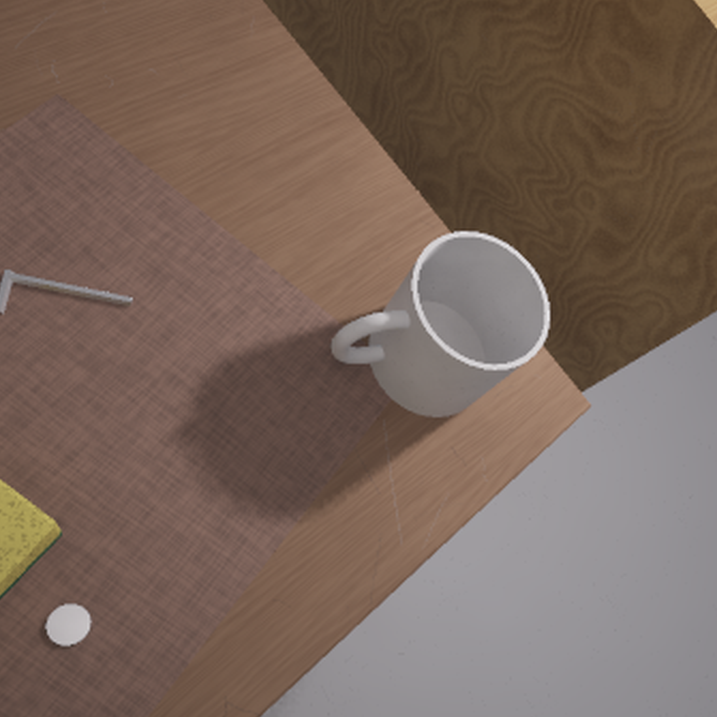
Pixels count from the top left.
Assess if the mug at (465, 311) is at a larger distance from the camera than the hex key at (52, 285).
Yes

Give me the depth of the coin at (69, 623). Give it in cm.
32.3

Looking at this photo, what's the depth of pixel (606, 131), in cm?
51.7

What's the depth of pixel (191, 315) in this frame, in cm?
40.7

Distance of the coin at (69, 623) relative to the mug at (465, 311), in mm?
295

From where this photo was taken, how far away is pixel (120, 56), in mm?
465

